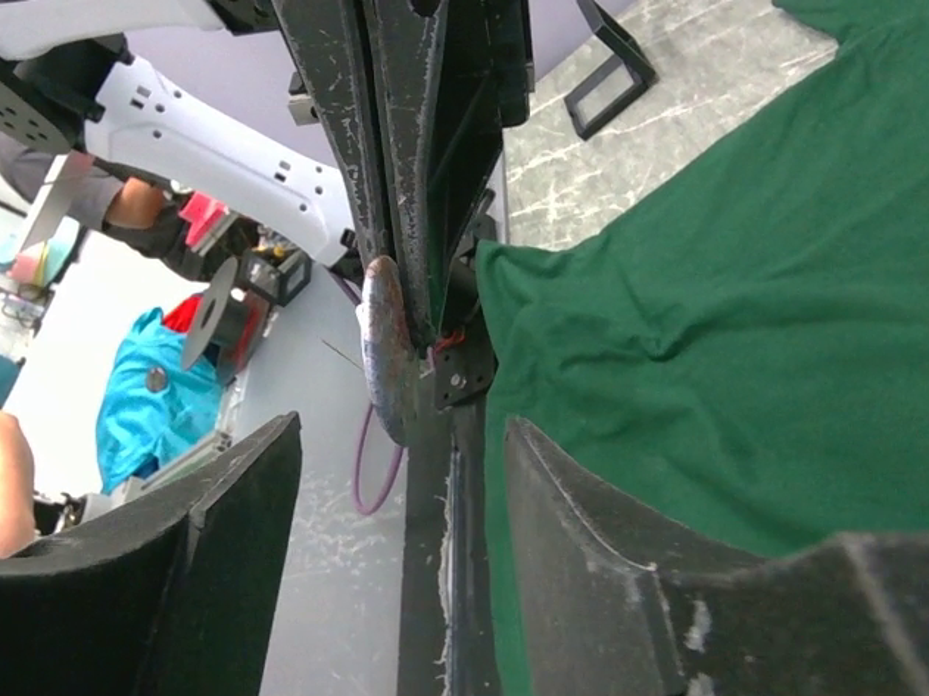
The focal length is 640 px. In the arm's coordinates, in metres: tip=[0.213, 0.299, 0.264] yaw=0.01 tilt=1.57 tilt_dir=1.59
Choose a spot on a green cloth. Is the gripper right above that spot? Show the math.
Green cloth: pixel (764, 352)
Where the gripper would land: (821, 644)
Error right in the image ≈ 0.027 m (measured in the arm's xy plane; from this camera angle, the point appears left of the landing spot)
Error up in the image ≈ 0.150 m
Image right, in the arm's axes = (cos(yaw), sin(yaw)) = (cos(0.01), sin(0.01)) = (1.000, 0.010)
Image up, in the arm's axes = (-sin(yaw), cos(yaw)) = (-0.010, 1.000)
Move = error right · image right + error up · image up = 0.027 · (1.000, 0.010) + 0.150 · (-0.010, 1.000) = (0.025, 0.150) m
Goal = tip + move = (0.213, 0.299) + (0.025, 0.150) = (0.238, 0.449) m
Distance to move = √(0.025² + 0.150²) = 0.152 m
Lined up (within 0.02 m)? 0.152 ≥ 0.02, so no
